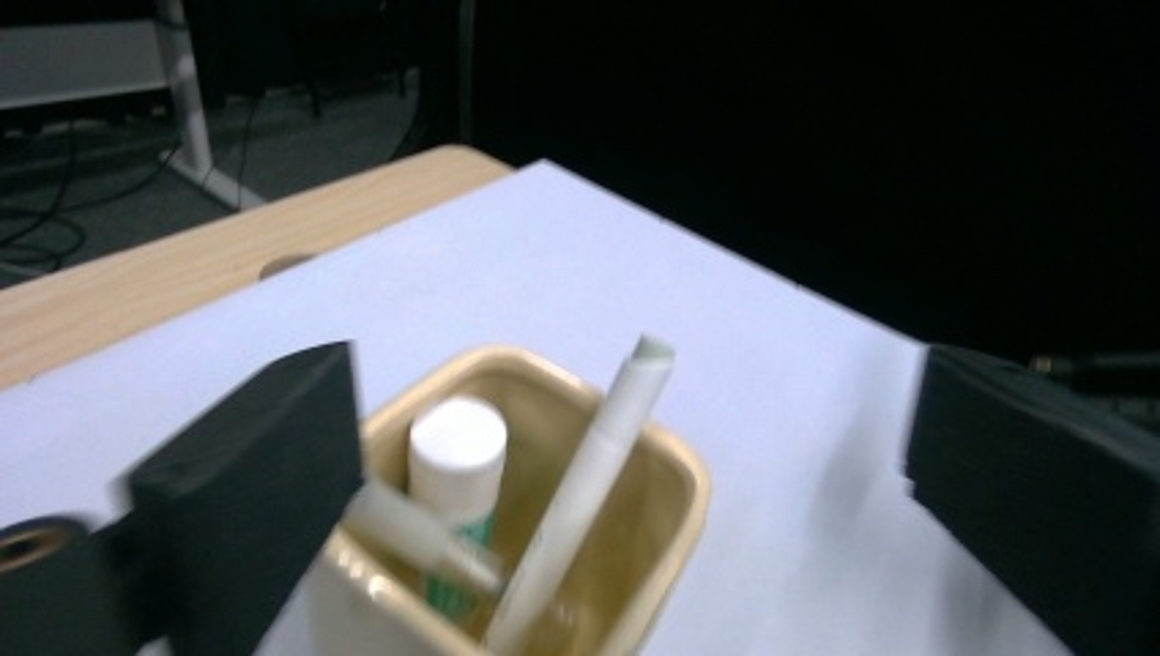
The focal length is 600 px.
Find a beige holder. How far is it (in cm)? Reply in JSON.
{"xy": [616, 539], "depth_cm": 18.7}
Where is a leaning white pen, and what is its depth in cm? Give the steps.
Pixel: (589, 493)
Edges: (557, 486), (600, 509)
Span in pixels = √((600 − 557)² + (509 − 486)²) = 49 px
Actual span ≈ 1.3 cm
Depth = focal length × actual span / span in pixels = 600 × 1.3 / 49 = 15.9 cm
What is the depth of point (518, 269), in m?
0.402
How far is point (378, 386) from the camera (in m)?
0.298
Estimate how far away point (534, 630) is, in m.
0.168
